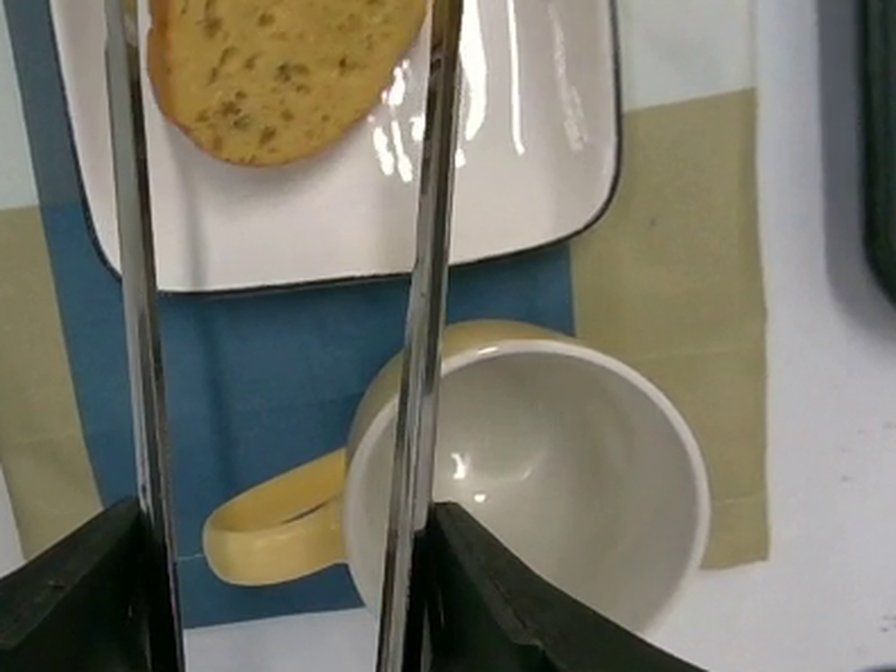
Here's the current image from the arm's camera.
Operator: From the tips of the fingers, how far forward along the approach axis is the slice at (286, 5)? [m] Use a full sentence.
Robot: The forward offset of the slice at (286, 5) from the gripper's fingertips along the gripper's pointing direction is 0.140m.
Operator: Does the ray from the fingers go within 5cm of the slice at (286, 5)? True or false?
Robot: true
